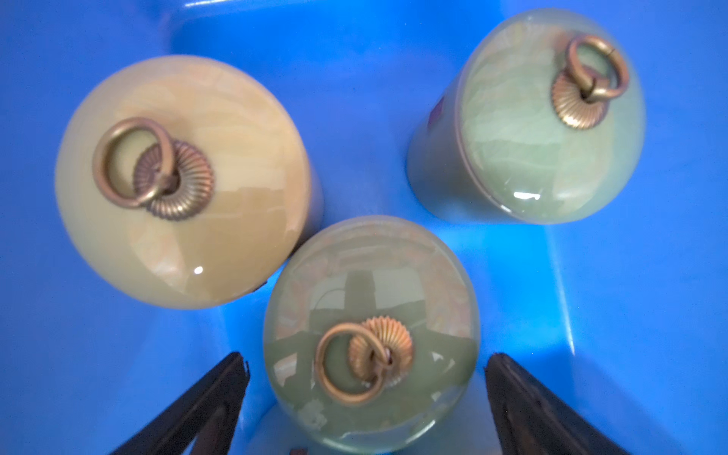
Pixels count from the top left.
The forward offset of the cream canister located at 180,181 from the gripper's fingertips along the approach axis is 0.010 metres.
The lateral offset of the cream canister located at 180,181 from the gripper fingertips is 0.055 metres left.
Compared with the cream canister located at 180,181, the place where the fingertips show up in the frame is lower.
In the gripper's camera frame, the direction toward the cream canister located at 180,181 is up.
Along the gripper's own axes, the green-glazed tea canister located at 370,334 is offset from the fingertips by 0.001 metres right, 0.022 metres up and 0.005 metres back.
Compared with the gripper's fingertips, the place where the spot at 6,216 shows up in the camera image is higher.
